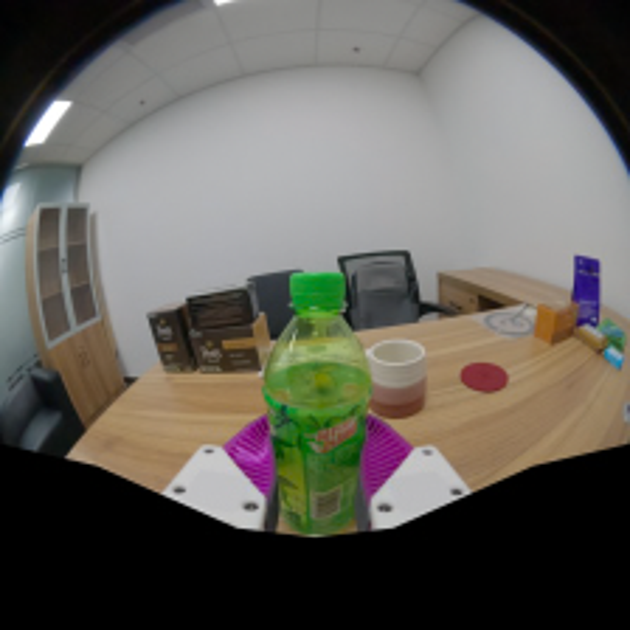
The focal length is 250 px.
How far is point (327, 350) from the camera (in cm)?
9.8
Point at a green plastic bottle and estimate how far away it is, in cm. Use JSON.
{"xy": [316, 409], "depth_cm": 9.3}
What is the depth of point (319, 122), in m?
1.398
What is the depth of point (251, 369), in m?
0.465
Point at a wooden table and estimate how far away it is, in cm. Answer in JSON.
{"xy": [507, 403], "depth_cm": 24.3}
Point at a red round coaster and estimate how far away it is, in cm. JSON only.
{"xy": [485, 375], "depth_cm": 32.0}
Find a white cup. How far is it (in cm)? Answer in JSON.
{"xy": [397, 375], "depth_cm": 27.3}
